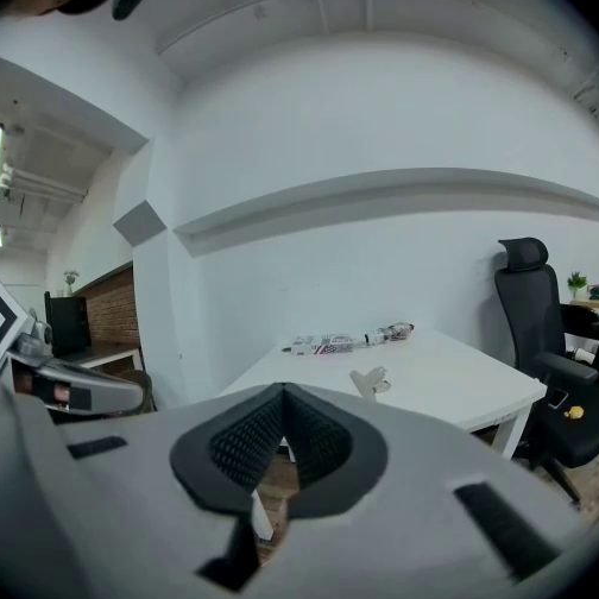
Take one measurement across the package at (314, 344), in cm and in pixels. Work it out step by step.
Actual span ≈ 26.0 cm
Edges: (291, 345), (353, 343)
Span in the image = √((353 − 291)² + (345 − 343)²) = 62 px
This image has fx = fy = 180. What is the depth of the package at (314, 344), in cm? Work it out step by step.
Distance = focal length × actual span ÷ span in the image = 180 × 26.0 ÷ 62 = 75.5 cm
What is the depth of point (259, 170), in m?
0.767
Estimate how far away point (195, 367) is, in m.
0.978
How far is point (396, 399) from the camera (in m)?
0.325
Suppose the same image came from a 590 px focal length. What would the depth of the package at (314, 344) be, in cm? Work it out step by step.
Distance = focal length × actual span ÷ span in the image = 590 × 26.0 ÷ 62 = 247.4 cm
